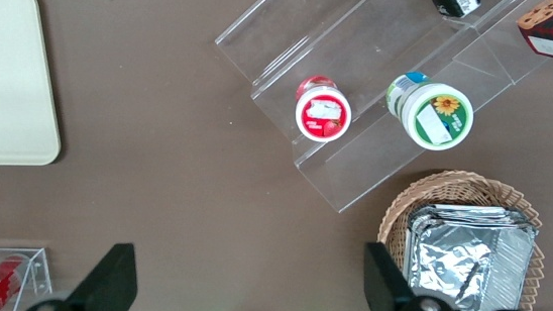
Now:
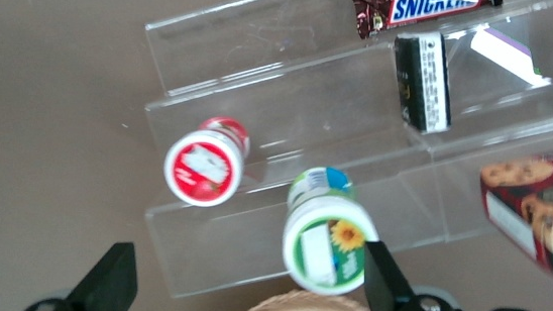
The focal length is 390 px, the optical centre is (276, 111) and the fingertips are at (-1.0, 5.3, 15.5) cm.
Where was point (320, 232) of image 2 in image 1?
[428, 110]
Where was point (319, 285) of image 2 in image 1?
[442, 143]
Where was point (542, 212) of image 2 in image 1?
out of view
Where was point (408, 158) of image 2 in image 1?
[459, 39]
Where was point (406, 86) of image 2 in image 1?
out of view
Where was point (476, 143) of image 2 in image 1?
[506, 4]
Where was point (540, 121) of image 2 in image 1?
out of view
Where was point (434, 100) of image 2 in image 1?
out of view
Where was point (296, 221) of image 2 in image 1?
[408, 113]
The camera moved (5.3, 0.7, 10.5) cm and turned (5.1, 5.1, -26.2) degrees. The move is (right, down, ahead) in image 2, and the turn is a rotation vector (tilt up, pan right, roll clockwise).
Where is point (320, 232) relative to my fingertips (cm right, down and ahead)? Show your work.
Match in image 1: (428, 110)
Lens distortion: small
Corrected for the turn = (428, 110) rotated by (-5.1, -5.1, 26.2) degrees = (369, 202)
Disparity in x = 369 - 320 = 49 px
Pixels from centre = 369 - 276 = 93 px
Depth = (focal length × move right - pixels from centre × move ahead) / disparity = (390 × 5.3 - 93 × 10.5) / 49 = (2067 - 976.5) / 49 = 1090.5 / 49 = 22.3 cm
Right of the camera = (x - centre x) × depth / focal length = (320 - 276) × 22.3 / 390 = 2.5 cm
Down from the camera = (y - centre y) × depth / focal length = (232 - 111) × 22.3 / 390 = 6.9 cm
Offset = (right, down, depth) - fingertips = (2.5, 6.9, 22.3) - (-1.0, 5.3, 15.5) = (3.5, 1.6, 6.8) cm
Would closing now pinch that exact spot? no
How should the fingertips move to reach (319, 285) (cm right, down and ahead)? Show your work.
Match in image 1: (442, 143)
Lens distortion: small
Corrected for the turn = (442, 143) rotated by (-5.1, -5.1, 26.2) degrees = (368, 238)
Disparity in x = 368 - 319 = 49 px
Pixels from centre = 368 - 276 = 92 px
Depth = (focal length × move right - pixels from centre × move ahead) / disparity = (390 × 5.3 - 92 × 10.5) / 49 = (2067 - 966) / 49 = 1101 / 49 = 22.5 cm
Right of the camera = (x - centre x) × depth / focal length = (319 - 276) × 22.5 / 390 = 2.5 cm
Down from the camera = (y - centre y) × depth / focal length = (285 - 111) × 22.5 / 390 = 10.0 cm
Offset = (right, down, depth) - fingertips = (2.5, 10.0, 22.5) - (-1.0, 5.3, 15.5) = (3.5, 4.7, 7.0) cm
Would closing now pinch that exact spot? no
